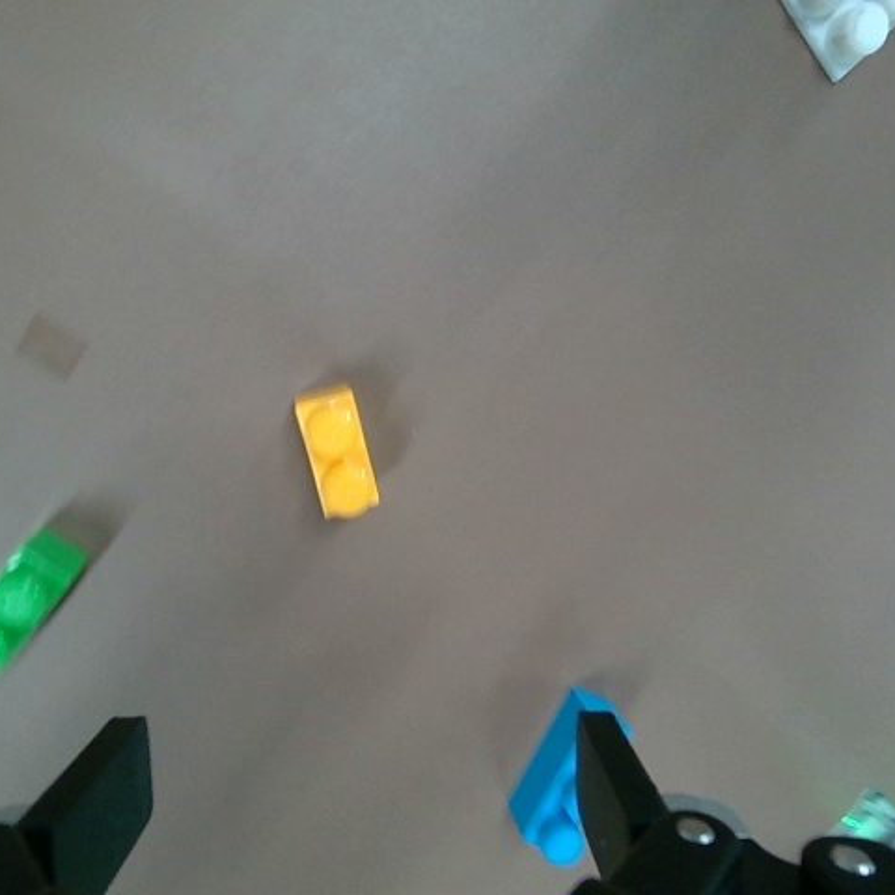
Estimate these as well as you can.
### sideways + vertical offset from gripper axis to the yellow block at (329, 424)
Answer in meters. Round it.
The gripper should go 0.03 meters left and 0.06 meters up.

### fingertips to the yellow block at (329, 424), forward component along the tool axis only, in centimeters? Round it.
The yellow block at (329, 424): 21 centimeters.

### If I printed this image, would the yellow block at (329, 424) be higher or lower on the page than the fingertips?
The yellow block at (329, 424) is higher in the image.

